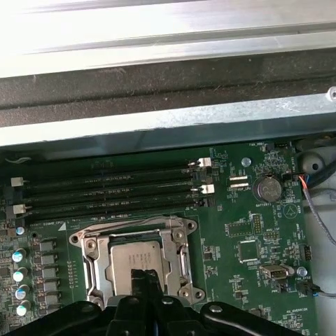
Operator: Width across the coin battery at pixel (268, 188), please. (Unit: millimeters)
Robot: 22 mm
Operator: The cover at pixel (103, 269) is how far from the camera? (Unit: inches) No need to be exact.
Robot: 8 in
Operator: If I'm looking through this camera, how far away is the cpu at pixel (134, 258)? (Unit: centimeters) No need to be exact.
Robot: 21 cm
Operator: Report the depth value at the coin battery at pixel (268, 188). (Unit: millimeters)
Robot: 223 mm
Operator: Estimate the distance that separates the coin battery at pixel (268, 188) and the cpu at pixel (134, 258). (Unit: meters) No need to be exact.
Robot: 0.12 m
